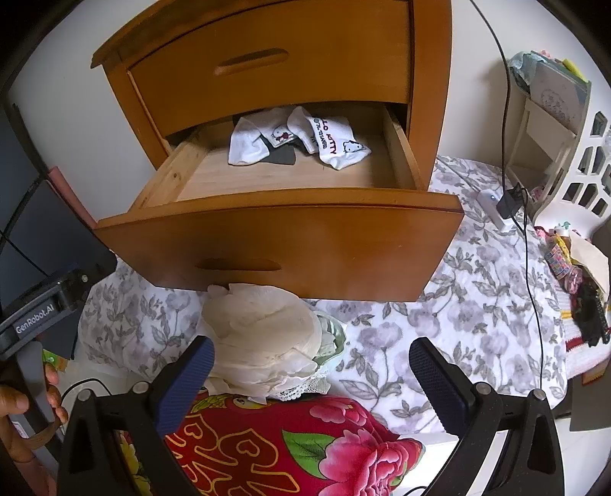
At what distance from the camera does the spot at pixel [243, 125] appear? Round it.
32 cm.
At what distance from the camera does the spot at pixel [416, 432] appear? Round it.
26 cm.
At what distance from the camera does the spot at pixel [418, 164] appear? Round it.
29 cm.
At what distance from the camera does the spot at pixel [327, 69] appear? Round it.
20 cm.
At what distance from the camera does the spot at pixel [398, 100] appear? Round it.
22 cm.
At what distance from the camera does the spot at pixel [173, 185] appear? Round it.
32 cm.
